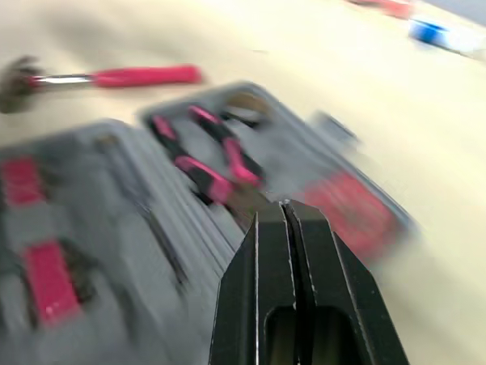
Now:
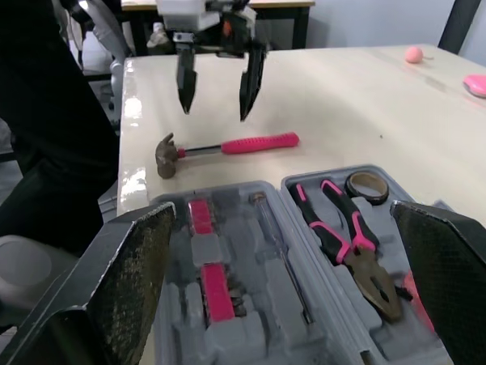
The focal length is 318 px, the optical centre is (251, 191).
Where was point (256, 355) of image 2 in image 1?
[116, 346]
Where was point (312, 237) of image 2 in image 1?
[179, 178]
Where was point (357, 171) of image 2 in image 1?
[233, 91]
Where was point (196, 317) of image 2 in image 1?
[17, 323]
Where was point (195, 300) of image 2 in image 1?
[13, 300]
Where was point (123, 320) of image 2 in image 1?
on the gripper
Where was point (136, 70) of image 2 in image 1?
out of view
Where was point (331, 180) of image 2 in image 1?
[199, 106]
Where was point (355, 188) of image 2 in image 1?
[231, 111]
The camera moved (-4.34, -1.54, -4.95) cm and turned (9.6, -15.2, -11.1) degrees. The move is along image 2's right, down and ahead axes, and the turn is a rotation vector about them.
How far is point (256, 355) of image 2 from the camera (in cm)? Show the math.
In image 1: (116, 346)
Lens distortion: small
With the camera's turn undone = (116, 346) rotated by (-9.6, 15.2, 11.1) degrees = (168, 378)
Disparity in x = 168 - 256 = -88 px
Pixels from centre = 168 - 251 = -83 px
Depth = (focal length * move right - pixels from centre * move ahead) / disparity = (318 * (-4.34) - (-83) * (-4.95)) / (-88) = (-1380.12 - 410.85) / (-88) = -1790.97 / (-88) = 20.4 cm
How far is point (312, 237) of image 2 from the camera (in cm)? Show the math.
In image 1: (179, 178)
Lens distortion: small
With the camera's turn undone = (179, 178) rotated by (-9.6, 15.2, 11.1) degrees = (263, 226)
Disparity in x = 263 - 312 = -49 px
Pixels from centre = 263 - 251 = 12 px
Depth = (focal length * move right - pixels from centre * move ahead) / disparity = (318 * (-4.34) - 12 * (-4.95)) / (-49) = (-1380.12 - (-59.4)) / (-49) = -1320.72 / (-49) = 27.0 cm
